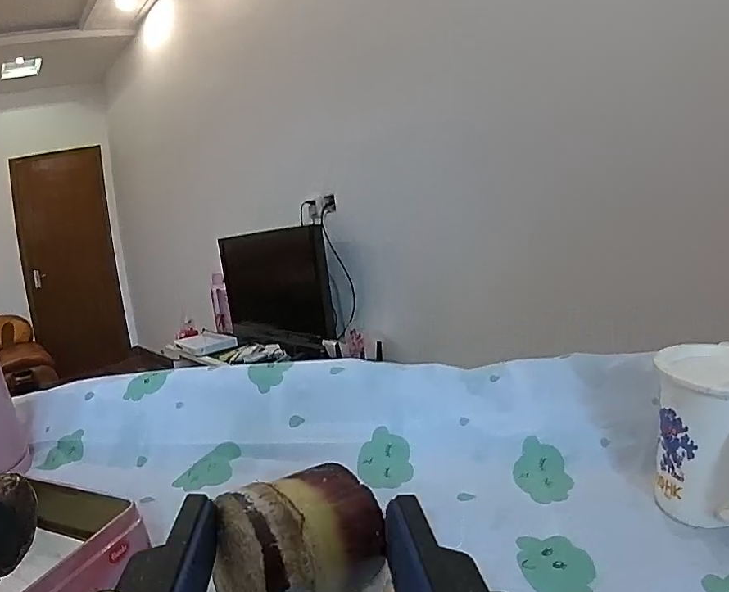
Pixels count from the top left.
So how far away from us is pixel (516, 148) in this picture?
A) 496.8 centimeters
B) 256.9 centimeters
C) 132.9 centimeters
C)
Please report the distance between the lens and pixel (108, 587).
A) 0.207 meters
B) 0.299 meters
A)
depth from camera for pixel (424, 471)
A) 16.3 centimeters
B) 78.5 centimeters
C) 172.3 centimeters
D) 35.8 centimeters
D)
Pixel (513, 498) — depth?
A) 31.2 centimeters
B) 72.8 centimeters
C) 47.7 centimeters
A)
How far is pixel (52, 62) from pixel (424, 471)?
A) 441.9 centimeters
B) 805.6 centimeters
A)
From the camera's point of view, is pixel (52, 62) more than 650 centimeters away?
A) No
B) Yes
A)
